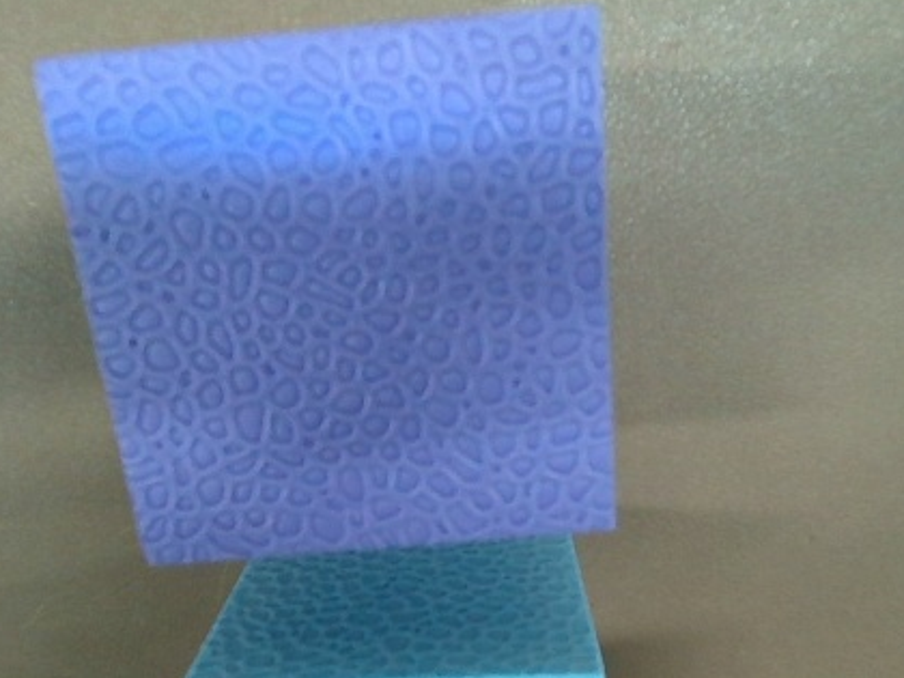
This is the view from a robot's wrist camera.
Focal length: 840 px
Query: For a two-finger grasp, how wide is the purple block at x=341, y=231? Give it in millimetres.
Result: 57 millimetres.
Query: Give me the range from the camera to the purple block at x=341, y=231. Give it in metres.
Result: 0.088 metres.
